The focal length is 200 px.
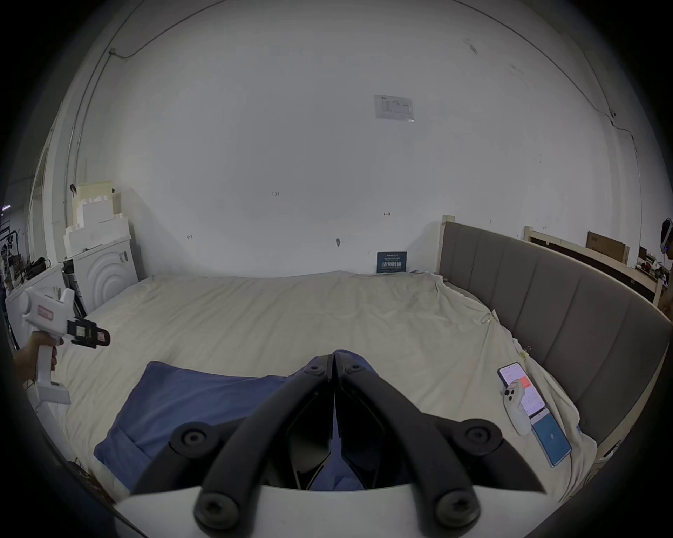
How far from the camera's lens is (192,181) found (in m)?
0.972

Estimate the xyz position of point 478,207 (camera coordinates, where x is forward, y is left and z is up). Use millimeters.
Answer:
(1022, -899, 393)

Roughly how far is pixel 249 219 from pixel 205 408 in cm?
98.8

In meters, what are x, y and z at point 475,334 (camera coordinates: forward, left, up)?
(0.499, -0.429, -0.202)

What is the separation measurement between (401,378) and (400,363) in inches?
1.96

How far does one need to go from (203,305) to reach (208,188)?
73.3 cm

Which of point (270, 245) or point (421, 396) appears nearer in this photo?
point (421, 396)

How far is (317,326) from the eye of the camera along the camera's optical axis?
630mm

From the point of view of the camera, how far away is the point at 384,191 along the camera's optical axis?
101.6cm

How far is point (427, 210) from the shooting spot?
3.420 ft

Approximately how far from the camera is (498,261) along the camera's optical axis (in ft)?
1.806

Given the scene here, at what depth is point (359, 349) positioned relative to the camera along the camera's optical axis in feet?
1.700

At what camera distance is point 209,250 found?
3.655 ft

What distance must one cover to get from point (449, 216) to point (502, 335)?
0.729 meters

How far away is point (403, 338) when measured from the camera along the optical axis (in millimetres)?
544

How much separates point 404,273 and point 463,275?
0.358 meters

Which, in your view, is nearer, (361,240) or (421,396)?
(421,396)

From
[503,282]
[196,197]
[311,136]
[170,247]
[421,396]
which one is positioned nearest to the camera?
[421,396]

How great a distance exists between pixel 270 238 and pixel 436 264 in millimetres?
1017

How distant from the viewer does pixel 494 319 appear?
524 millimetres

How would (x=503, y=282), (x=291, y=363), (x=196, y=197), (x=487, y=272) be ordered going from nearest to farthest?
1. (x=291, y=363)
2. (x=503, y=282)
3. (x=487, y=272)
4. (x=196, y=197)

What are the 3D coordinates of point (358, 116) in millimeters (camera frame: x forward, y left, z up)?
(879, -115, 837)
